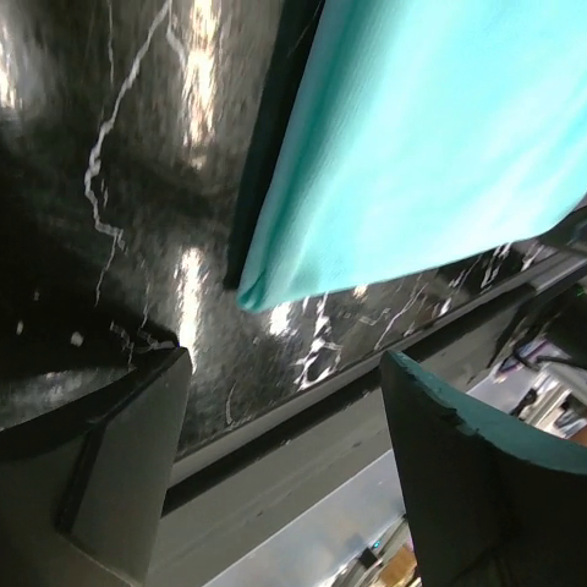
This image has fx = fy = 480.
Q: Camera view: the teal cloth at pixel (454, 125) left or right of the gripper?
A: right
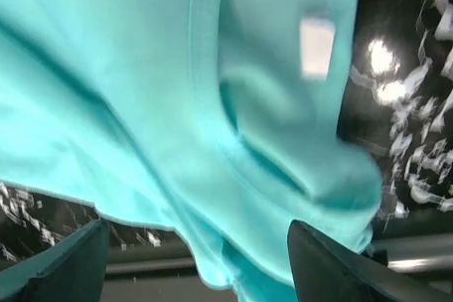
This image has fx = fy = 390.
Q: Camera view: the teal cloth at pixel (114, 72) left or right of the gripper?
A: left
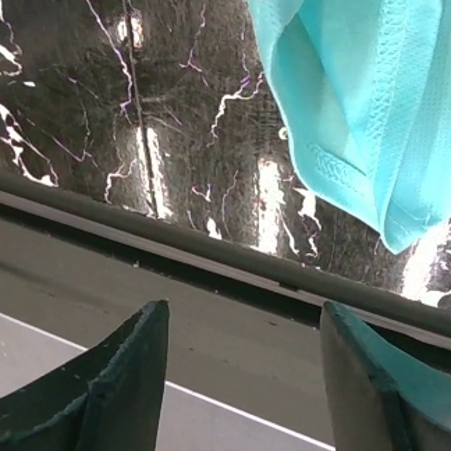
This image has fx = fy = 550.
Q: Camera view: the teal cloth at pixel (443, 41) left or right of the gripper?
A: right
